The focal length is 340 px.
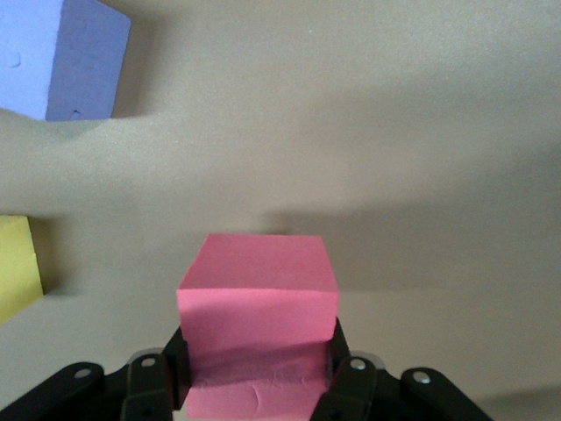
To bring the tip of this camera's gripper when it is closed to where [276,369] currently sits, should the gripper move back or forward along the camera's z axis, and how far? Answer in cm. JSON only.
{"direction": "back", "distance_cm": 3.1}

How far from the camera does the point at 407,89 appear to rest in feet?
0.656

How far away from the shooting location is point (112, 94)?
0.674 feet

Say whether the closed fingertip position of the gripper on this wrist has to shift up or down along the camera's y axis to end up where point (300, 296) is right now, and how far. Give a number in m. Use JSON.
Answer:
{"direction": "up", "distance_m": 0.032}

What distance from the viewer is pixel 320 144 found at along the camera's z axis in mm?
212

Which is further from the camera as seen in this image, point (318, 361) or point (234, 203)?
point (234, 203)

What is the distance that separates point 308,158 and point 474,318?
0.166 meters

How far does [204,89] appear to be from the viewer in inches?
8.10

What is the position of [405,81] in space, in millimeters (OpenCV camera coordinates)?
(72, -78, 199)

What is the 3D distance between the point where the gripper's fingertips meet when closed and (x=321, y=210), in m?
0.095

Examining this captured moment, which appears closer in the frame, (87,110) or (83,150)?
(87,110)

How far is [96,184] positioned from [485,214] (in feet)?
0.845

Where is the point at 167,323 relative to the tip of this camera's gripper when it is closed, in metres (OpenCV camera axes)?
(-0.077, 0.020, 0.091)

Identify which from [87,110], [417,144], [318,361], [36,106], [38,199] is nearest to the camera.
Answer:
[318,361]

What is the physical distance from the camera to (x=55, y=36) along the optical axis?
0.147 meters

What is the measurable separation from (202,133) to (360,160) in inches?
3.96

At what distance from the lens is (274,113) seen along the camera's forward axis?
0.682 feet

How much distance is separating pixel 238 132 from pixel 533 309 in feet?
0.776

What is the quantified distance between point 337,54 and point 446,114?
74 mm

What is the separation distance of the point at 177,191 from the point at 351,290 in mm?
138

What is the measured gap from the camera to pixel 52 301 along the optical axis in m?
0.256

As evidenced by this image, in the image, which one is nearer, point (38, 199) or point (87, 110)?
point (87, 110)

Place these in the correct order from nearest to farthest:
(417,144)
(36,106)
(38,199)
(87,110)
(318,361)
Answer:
(318,361) < (36,106) < (87,110) < (417,144) < (38,199)

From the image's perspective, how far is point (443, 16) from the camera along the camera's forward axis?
188 millimetres

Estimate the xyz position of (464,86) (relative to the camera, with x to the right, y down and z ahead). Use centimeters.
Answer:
(10.6, -7.5, 19.8)

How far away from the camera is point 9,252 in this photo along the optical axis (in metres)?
0.224

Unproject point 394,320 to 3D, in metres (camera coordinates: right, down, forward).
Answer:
(0.080, 0.077, 0.245)
